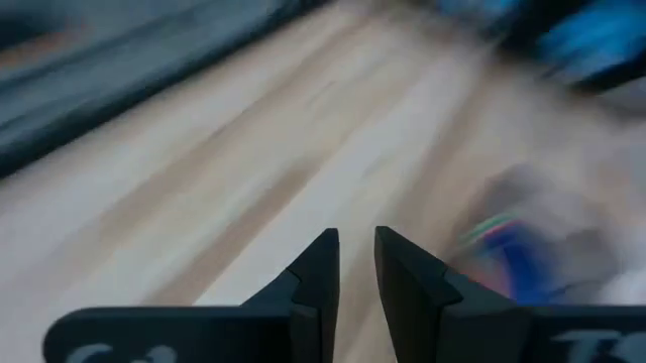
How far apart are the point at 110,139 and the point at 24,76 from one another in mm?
142

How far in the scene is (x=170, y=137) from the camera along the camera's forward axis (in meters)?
0.362

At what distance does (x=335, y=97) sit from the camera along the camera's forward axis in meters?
0.433

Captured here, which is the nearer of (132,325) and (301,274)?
(132,325)

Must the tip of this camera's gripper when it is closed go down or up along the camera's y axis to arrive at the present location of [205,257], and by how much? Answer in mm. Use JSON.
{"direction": "down", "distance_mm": 47}

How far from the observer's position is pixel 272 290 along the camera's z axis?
0.065 meters

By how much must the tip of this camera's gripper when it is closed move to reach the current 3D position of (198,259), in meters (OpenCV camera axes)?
(-0.125, 0.048, 0.184)

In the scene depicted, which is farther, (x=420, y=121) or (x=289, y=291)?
(x=420, y=121)

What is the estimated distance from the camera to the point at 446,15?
0.591 metres

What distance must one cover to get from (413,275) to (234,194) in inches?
11.33

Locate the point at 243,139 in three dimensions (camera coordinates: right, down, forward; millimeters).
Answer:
(-94, -52, 374)

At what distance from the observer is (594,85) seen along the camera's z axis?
519mm

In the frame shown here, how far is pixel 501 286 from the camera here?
27.0 cm

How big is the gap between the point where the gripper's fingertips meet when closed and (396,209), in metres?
0.249

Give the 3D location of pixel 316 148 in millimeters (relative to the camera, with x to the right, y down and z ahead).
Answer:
(-11, -42, 381)

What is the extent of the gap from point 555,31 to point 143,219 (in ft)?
2.151

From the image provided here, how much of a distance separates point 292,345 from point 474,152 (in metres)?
0.425

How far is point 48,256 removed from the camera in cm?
27.8

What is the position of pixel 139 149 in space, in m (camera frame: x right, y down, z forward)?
(-0.200, -0.038, 0.349)

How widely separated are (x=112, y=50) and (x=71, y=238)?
0.262m

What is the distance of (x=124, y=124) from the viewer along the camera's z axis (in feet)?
1.192

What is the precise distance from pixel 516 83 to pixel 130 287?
0.572 m

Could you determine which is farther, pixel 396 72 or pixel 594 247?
pixel 396 72

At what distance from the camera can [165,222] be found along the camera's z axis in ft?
1.013

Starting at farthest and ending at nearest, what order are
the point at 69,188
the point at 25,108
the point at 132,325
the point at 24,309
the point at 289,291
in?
the point at 25,108 > the point at 69,188 > the point at 24,309 > the point at 289,291 > the point at 132,325

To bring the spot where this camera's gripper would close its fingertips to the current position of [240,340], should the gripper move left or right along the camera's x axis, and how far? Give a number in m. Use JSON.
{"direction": "left", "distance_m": 0.020}

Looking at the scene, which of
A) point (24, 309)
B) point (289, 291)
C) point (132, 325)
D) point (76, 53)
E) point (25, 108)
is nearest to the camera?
point (132, 325)
